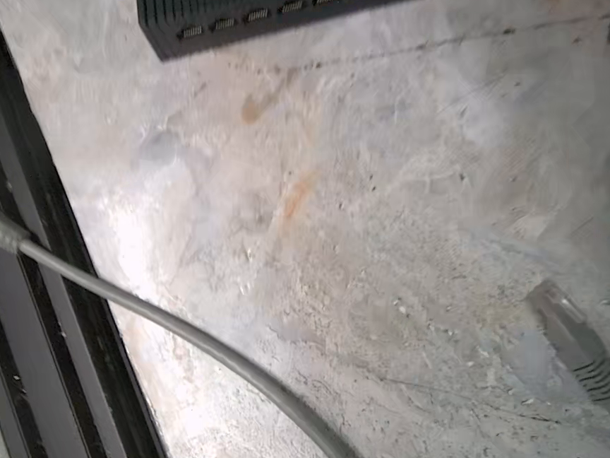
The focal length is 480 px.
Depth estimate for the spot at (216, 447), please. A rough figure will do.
It's roughly 0.20 m from the lens.
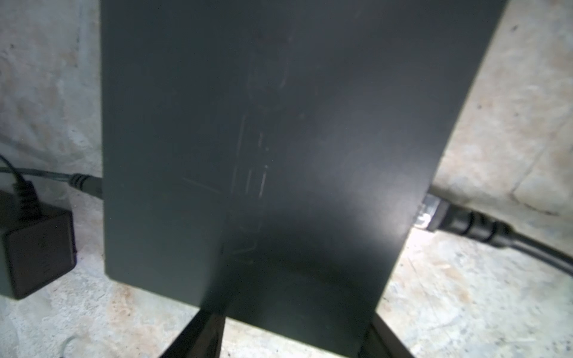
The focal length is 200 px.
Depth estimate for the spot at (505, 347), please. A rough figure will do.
It's roughly 0.09 m from the lens.
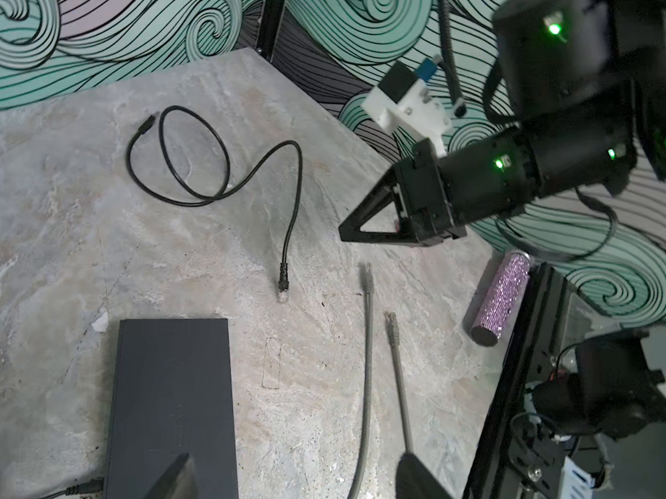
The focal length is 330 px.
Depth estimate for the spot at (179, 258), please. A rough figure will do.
It's roughly 0.39 m from the lens.
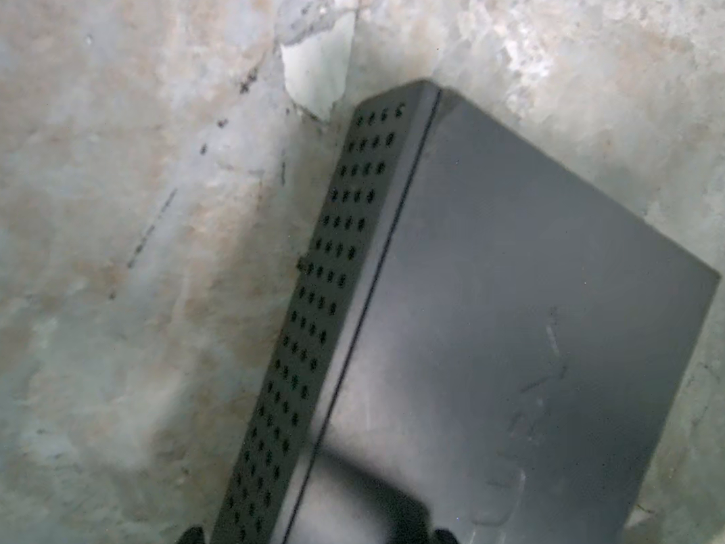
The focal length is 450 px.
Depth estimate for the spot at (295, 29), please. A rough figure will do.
It's roughly 0.09 m from the lens.
